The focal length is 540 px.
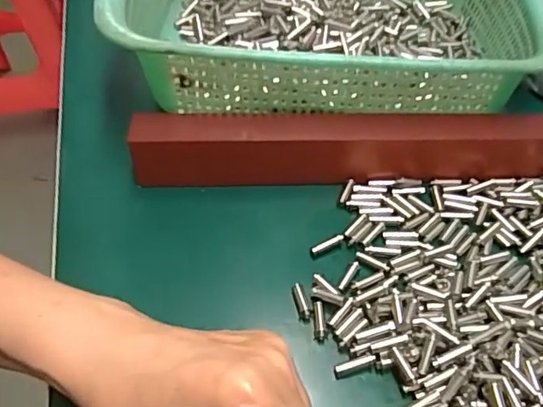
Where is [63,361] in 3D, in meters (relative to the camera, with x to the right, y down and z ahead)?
(-0.081, 0.063, 0.219)

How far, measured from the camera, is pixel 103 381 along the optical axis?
0.211 m

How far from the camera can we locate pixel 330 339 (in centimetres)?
27.4

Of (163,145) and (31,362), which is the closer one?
(31,362)

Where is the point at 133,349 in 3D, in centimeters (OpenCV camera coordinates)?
(-5.3, 5.8, 21.7)

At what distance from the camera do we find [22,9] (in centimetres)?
128.8

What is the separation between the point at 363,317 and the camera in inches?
10.98

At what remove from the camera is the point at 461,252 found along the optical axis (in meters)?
0.307

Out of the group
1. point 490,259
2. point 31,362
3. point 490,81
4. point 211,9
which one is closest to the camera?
point 31,362

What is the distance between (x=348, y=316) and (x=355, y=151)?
10.8 centimetres

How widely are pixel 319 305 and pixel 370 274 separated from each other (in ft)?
0.121

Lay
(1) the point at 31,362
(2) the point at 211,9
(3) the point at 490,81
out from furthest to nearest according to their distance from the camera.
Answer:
(2) the point at 211,9
(3) the point at 490,81
(1) the point at 31,362

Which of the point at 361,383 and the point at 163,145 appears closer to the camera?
the point at 361,383

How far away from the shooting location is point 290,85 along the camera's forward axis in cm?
34.5

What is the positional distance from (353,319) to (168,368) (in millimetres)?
109

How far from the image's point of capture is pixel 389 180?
0.345 metres

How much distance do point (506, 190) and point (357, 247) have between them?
0.366 feet

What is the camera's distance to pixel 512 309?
0.888ft

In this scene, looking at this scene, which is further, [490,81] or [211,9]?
[211,9]

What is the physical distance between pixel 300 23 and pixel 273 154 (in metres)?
0.120

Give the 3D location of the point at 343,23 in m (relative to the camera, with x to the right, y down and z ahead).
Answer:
(0.053, -0.129, 0.397)

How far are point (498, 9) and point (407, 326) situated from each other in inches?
11.35

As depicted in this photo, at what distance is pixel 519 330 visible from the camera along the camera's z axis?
26.2 cm
